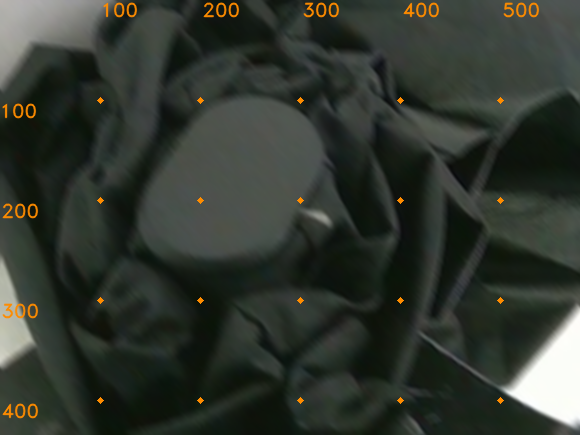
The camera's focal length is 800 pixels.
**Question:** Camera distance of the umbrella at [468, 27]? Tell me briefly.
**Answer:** Roughly 5.2 in.

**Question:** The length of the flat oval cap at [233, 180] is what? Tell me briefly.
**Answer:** It measures roughly 0.9 in.

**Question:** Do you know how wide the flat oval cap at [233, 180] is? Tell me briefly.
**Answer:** Something like 0.6 in.

